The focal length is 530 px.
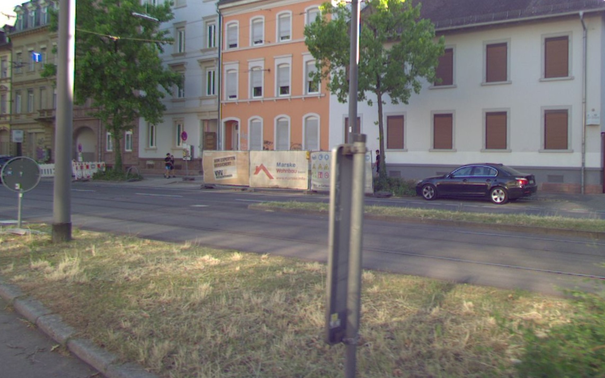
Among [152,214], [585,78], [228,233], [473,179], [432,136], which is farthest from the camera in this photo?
[432,136]

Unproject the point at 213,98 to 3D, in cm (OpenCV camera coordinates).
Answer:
(-605, -613, 3732)

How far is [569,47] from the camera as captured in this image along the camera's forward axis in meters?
21.9

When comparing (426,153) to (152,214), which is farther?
(426,153)

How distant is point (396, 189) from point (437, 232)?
438 inches

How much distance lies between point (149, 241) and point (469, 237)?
6.42 m

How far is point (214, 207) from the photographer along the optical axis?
18307 millimetres

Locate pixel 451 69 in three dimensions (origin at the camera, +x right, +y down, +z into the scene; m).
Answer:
(7.53, -5.89, 25.74)

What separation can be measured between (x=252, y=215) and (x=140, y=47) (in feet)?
74.5

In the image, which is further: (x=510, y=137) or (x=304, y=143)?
(x=304, y=143)

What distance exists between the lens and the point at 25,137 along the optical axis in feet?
177

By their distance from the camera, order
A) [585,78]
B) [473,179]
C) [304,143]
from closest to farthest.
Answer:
1. [473,179]
2. [585,78]
3. [304,143]

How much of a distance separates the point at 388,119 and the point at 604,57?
11.1m

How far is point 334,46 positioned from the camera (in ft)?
70.3

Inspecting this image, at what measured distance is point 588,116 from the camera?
21.5m

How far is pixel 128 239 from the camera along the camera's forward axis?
11.1 meters

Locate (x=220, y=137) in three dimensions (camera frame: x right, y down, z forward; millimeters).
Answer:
(-5470, -3449, 36640)

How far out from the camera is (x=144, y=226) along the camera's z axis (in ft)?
43.0

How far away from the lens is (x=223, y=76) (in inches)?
1431

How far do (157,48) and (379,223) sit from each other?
107 ft

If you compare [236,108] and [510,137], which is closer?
[510,137]

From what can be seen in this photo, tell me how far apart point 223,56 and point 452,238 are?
28.8 m

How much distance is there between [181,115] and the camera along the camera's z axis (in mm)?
39077
